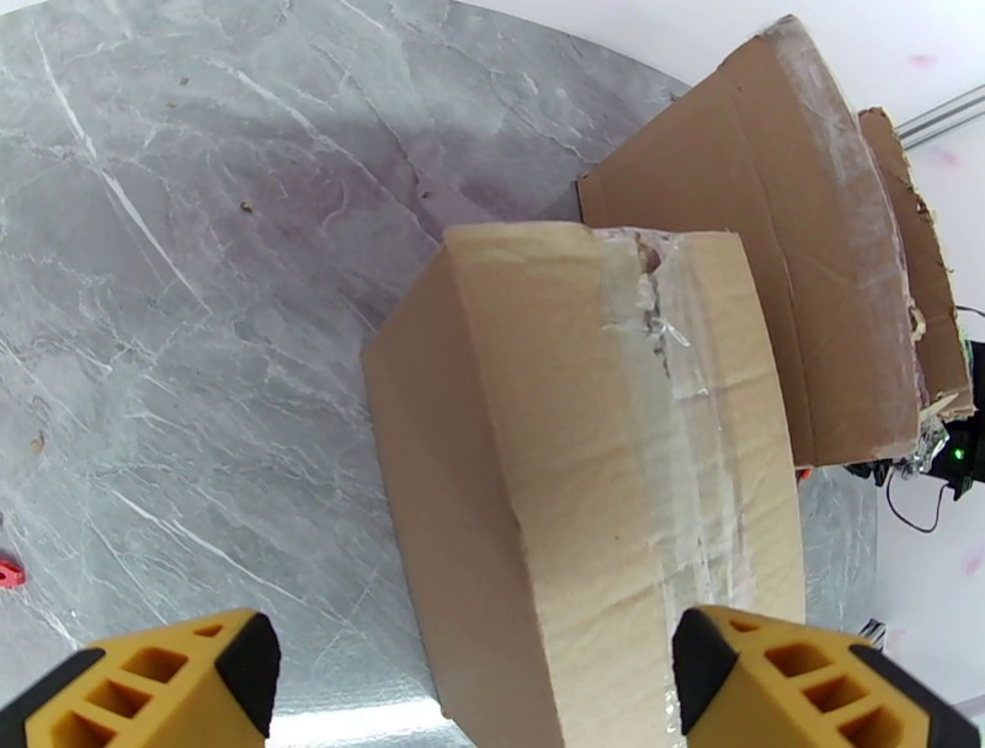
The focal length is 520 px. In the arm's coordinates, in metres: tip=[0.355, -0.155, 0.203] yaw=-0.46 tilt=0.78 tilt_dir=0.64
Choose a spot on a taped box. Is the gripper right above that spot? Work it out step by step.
Taped box: at (592, 466)
Going straight down, the gripper lands at: (336, 539)
Gap right in the image ≈ 0.047 m
Gap up in the image ≈ 0.036 m
Image right, in the arm's axes = (cos(yaw), sin(yaw)) = (cos(-0.46), sin(-0.46)) = (0.896, -0.444)
Image up, in the arm's axes = (-sin(yaw), cos(yaw)) = (0.444, 0.896)
Move = gap right × image right + gap up × image up = 0.047 × (0.896, -0.444) + 0.036 × (0.444, 0.896) = (0.058, 0.011) m
Goal = tip + move = (0.355, -0.155) + (0.058, 0.011) = (0.413, -0.144) m
Length of the move = √(0.058² + 0.011²) = 0.059 m
Lined up (within 0.02 m)? 0.059 ≥ 0.02, so no
